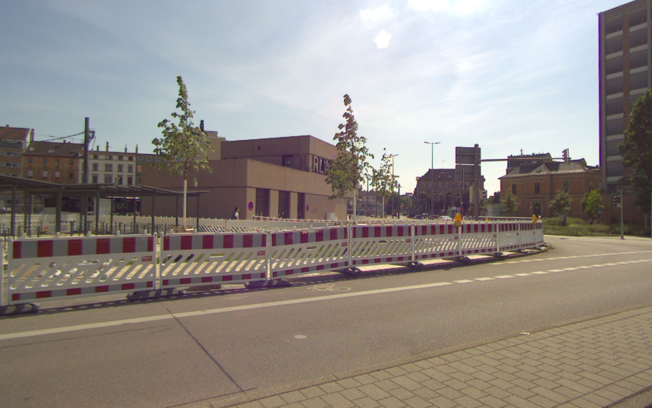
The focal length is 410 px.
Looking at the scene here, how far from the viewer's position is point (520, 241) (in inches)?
616

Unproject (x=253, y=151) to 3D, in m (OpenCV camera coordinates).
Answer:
(-6.47, -4.47, 35.66)

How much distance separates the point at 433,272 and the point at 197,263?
5906 mm

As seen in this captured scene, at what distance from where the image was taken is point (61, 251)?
6277mm

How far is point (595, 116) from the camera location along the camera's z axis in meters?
77.5

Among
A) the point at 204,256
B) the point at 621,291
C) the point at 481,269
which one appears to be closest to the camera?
the point at 621,291

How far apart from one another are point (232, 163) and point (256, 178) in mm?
1752

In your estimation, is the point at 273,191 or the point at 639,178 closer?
the point at 273,191

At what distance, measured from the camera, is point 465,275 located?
922cm

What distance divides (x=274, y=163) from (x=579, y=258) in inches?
784

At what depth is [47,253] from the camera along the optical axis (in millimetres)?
6244

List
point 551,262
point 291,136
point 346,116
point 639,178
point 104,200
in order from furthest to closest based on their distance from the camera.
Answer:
point 639,178 > point 291,136 > point 104,200 > point 346,116 > point 551,262

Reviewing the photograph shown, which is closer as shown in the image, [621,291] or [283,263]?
[621,291]

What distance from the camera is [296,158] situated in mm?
33970

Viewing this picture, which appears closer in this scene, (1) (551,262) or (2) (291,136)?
(1) (551,262)

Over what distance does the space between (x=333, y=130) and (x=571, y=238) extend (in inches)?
622

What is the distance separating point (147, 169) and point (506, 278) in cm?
2579

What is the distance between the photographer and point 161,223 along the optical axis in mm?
23346

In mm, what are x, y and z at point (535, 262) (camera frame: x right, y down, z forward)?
(5705, 1541, 11381)

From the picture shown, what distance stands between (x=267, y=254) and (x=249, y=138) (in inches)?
920

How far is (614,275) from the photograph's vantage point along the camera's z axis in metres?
9.17

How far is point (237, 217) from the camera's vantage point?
21940 mm

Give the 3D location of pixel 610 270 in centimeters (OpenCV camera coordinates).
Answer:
(689, 154, 1022)
